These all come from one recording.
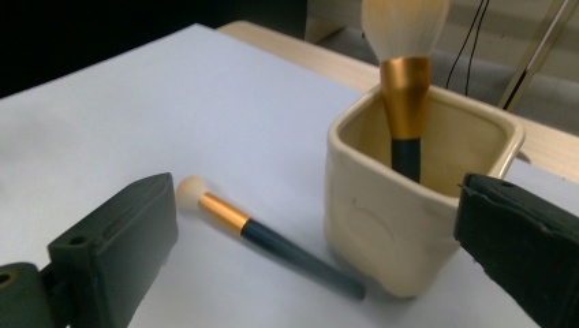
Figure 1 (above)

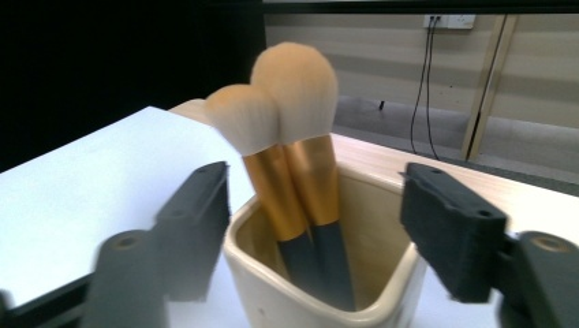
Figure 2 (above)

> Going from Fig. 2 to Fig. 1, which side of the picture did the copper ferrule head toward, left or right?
Right.
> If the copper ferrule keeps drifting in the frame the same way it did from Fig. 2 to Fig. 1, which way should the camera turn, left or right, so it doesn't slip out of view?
Right.
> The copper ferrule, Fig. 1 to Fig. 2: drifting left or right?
Left.
